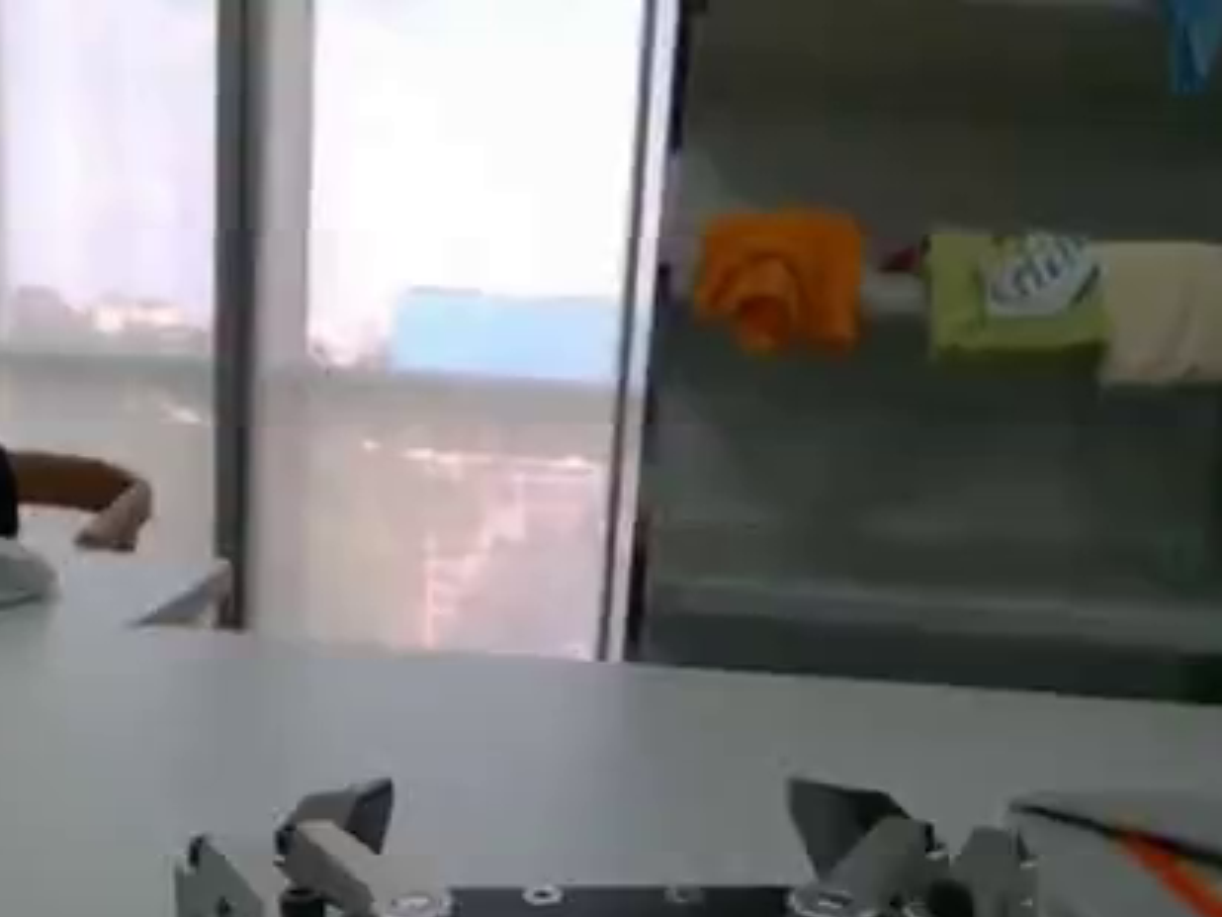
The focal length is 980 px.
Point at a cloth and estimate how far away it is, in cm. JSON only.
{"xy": [781, 259], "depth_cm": 108.2}
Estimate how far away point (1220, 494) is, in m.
1.472
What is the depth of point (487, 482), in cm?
174.9
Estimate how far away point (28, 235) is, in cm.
175.6
